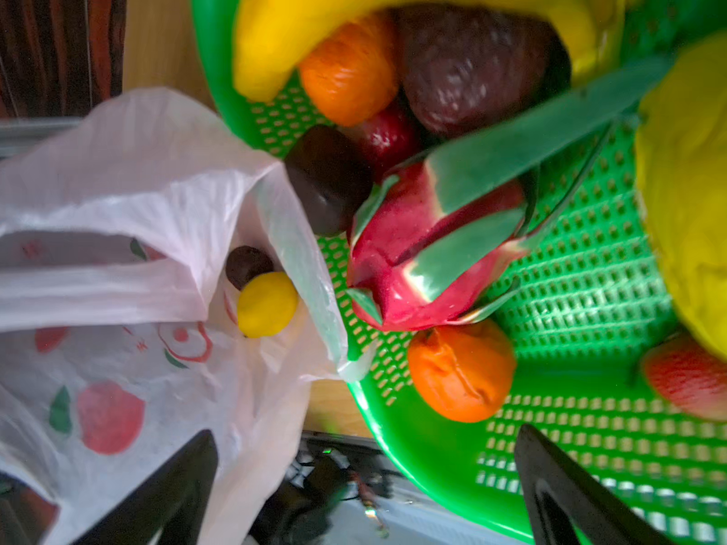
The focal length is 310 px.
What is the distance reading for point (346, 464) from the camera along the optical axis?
47.1 cm

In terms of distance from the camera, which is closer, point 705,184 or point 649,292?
point 705,184

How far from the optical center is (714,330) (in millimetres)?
128

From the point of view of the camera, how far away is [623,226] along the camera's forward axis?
0.550ft

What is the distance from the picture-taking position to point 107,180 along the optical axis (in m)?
0.136

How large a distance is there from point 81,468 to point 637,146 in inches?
14.47

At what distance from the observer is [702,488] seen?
13.8 centimetres

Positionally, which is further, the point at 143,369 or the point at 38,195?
the point at 143,369

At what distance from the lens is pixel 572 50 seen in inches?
4.68

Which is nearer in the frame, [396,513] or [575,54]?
[575,54]

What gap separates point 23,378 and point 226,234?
0.184 meters

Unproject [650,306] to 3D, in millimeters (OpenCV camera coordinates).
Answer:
(162, 18, 172)

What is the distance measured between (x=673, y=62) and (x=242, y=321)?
0.412m

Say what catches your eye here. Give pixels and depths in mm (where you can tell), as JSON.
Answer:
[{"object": "dragon fruit", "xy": [415, 254], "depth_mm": 149}, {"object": "green mesh basket", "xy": [436, 481]}, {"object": "bag", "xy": [106, 211], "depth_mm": 132}, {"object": "small yellow ball", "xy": [268, 304], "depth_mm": 392}]

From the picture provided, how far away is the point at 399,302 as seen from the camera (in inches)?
6.53

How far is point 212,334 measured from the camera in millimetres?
362

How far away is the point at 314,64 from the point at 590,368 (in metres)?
0.245

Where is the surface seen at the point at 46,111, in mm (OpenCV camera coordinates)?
(-617, -293, 590)
